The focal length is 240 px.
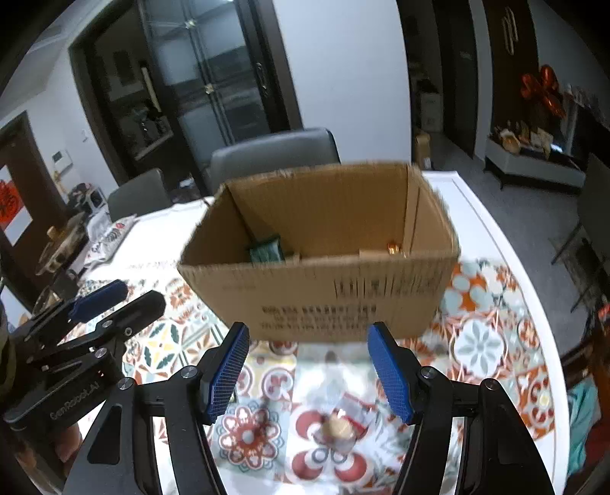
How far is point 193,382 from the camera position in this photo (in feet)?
0.235

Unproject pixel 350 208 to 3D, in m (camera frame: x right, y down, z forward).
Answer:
(0.053, -0.068, 0.286)

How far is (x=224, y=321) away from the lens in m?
0.246

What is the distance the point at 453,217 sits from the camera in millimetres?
377

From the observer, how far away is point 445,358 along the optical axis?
22.2 cm

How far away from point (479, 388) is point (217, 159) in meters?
0.714

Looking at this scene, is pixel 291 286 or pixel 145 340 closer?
pixel 291 286

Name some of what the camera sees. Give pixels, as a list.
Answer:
- clear-wrapped round snack [337, 428]

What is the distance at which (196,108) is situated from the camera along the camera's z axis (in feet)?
3.637

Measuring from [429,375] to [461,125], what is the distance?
10.249ft

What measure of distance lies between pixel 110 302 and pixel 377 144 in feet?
4.378

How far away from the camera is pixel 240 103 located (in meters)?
1.100

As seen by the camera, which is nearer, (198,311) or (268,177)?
(268,177)

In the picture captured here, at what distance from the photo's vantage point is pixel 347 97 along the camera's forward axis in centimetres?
96.8

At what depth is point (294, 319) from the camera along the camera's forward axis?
0.220 m

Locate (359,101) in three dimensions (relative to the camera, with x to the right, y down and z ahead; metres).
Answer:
(0.259, -0.824, 0.978)

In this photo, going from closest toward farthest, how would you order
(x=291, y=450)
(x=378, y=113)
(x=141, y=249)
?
(x=291, y=450) → (x=141, y=249) → (x=378, y=113)

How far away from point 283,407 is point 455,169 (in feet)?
7.992
